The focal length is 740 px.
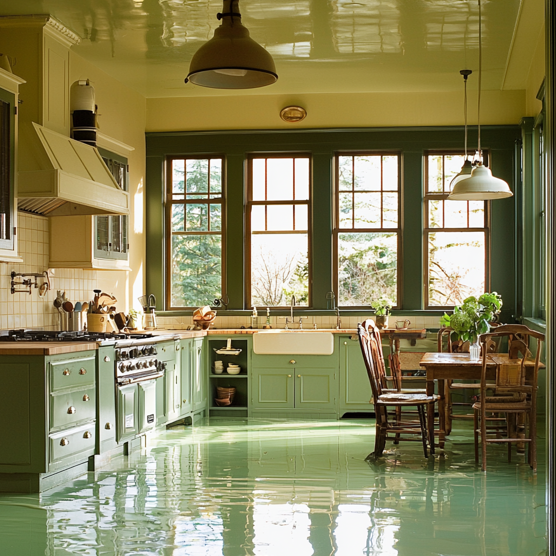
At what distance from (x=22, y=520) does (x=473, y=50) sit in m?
5.46

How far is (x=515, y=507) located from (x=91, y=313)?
400 cm

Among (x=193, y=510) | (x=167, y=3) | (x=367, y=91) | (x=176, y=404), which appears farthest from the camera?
(x=367, y=91)

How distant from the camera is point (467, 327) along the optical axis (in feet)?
19.2

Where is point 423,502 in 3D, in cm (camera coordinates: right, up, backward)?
(89, -136, -453)

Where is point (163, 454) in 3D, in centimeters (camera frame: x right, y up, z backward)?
(-93, -143, -601)

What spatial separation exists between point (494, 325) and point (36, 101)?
5.02 metres

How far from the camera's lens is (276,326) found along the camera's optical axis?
27.6ft

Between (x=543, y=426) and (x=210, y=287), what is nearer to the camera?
(x=543, y=426)

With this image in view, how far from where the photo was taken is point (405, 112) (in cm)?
841

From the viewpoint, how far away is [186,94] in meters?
8.50

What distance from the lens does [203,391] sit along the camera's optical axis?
796 cm

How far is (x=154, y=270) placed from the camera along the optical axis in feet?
28.3

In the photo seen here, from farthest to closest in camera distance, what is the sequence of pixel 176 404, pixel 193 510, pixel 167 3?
pixel 176 404 → pixel 167 3 → pixel 193 510

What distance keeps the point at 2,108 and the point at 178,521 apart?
10.1 feet

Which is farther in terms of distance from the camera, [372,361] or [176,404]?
[176,404]

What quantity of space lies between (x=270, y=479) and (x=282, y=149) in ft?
14.5

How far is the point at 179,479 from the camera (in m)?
5.14

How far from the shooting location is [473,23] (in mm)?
6177

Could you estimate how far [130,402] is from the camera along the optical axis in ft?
19.4

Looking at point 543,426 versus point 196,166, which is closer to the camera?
point 543,426

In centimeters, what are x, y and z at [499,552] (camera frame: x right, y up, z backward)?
(107, -133, -362)

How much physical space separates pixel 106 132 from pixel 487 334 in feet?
14.4
